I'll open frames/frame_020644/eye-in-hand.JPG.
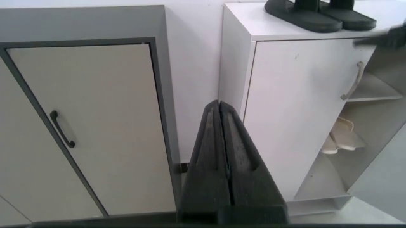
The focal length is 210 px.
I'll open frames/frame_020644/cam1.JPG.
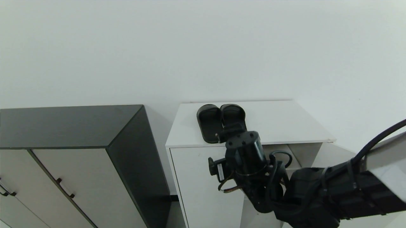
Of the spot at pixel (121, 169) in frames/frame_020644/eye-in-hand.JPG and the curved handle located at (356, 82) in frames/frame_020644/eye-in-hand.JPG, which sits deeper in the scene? The spot at pixel (121, 169) in frames/frame_020644/eye-in-hand.JPG.
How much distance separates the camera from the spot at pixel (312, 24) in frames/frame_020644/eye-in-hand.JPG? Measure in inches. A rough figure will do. 13 inches.
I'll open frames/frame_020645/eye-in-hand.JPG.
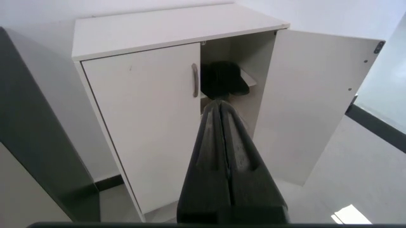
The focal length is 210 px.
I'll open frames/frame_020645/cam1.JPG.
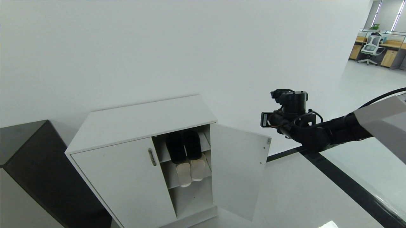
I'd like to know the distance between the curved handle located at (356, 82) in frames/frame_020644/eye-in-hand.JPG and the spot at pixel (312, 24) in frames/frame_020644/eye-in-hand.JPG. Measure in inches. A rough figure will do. 6 inches.
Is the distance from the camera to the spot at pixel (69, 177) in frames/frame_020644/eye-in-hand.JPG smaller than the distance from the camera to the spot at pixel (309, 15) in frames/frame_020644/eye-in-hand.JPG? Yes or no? No.
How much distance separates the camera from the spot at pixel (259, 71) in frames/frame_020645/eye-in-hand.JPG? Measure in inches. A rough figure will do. 23 inches.
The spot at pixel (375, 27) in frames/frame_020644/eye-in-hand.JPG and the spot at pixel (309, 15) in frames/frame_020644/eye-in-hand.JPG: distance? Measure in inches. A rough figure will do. 4 inches.
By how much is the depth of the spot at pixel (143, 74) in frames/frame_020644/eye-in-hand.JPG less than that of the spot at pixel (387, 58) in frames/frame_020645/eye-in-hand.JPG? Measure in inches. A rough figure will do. 28 inches.
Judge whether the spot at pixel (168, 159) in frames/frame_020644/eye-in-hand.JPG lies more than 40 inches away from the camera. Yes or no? No.
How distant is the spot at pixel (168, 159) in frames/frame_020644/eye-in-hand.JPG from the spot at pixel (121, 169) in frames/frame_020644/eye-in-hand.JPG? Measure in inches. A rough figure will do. 5 inches.
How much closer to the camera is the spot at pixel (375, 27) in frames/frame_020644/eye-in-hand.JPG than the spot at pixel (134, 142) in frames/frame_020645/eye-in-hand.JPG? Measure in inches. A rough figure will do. 6 inches.
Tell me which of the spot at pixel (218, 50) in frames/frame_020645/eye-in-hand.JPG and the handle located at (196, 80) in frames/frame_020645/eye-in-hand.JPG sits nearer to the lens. The handle located at (196, 80) in frames/frame_020645/eye-in-hand.JPG.
